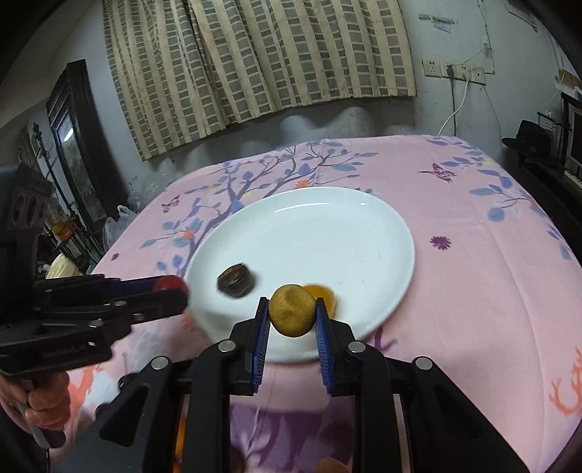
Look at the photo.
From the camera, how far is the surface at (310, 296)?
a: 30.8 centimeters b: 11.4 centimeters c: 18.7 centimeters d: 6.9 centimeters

b

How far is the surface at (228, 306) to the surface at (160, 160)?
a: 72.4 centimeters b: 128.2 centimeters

b

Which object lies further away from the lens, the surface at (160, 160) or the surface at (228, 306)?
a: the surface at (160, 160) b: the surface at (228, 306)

a

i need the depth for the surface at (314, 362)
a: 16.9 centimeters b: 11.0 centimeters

a

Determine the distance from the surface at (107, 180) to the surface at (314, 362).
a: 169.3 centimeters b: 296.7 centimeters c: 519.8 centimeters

a

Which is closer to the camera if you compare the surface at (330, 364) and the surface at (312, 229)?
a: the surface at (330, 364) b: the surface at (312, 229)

a

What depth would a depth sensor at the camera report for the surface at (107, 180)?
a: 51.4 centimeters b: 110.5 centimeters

b

